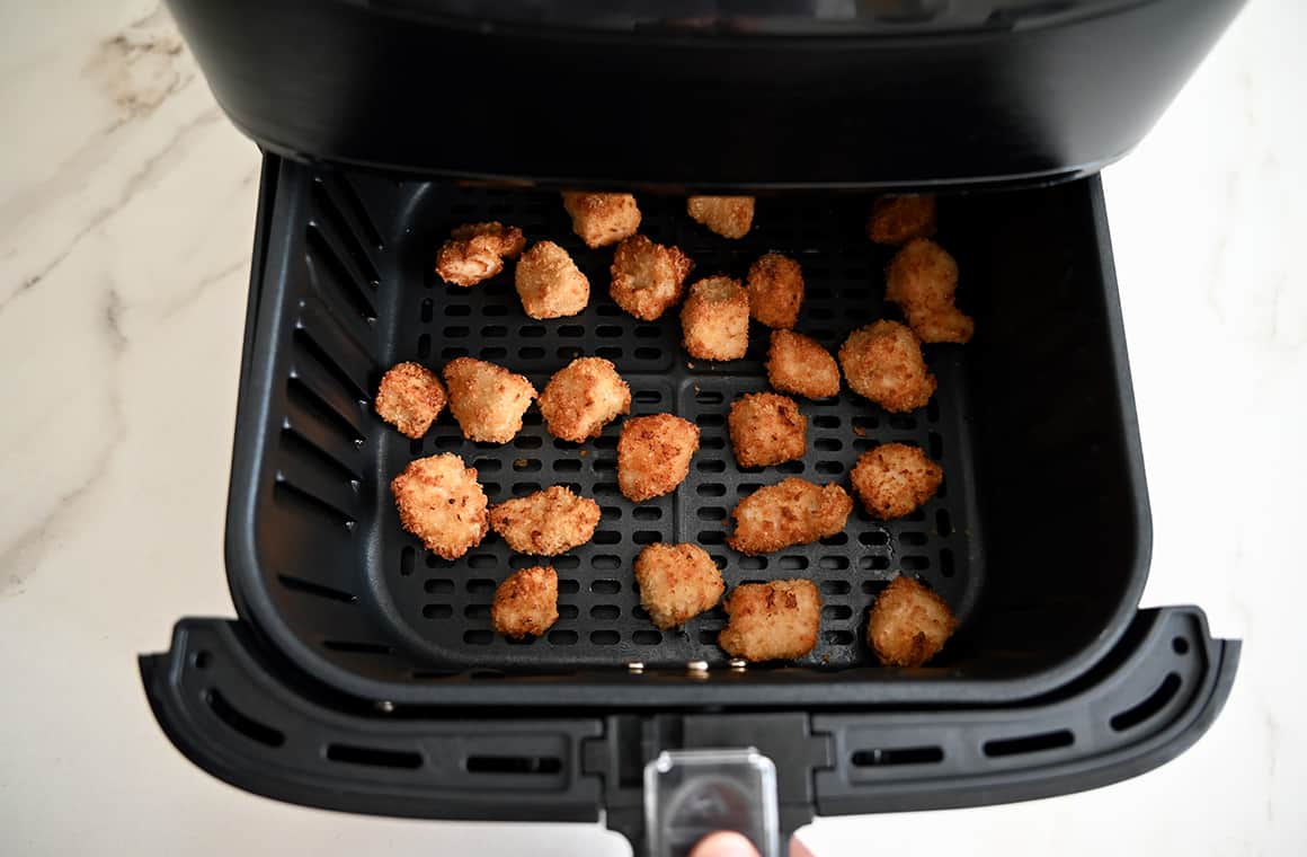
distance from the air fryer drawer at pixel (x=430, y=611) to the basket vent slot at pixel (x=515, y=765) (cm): 10.3
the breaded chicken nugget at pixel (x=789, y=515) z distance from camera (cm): 43.9
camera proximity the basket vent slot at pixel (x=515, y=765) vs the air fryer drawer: basket vent slot
